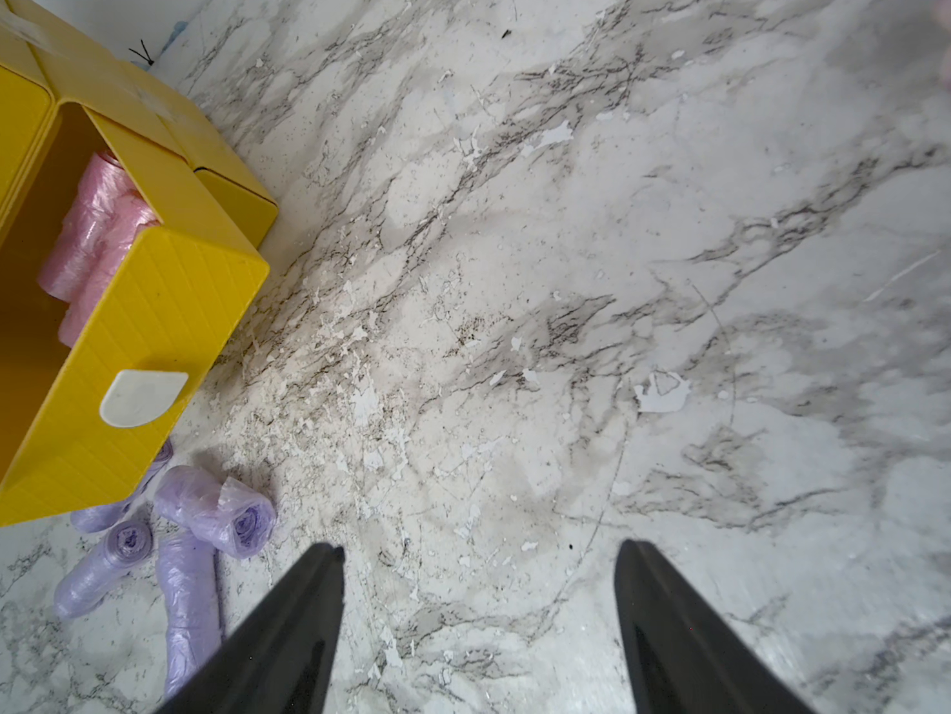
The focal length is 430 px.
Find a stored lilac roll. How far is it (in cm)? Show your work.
Location: (126, 545)
Endpoints: (57, 612), (148, 525)
Size in the image = sqrt((148 - 57)**2 + (612 - 525)**2) = 126 px
Actual size ~ 10.5 cm
Distance = focal length * actual size / size in the image = 430 * 10.5 / 126 = 35.8 cm
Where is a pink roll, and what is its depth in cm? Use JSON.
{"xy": [105, 183], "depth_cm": 28.1}
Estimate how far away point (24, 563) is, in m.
0.48
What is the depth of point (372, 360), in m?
0.30
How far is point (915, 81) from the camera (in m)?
0.19
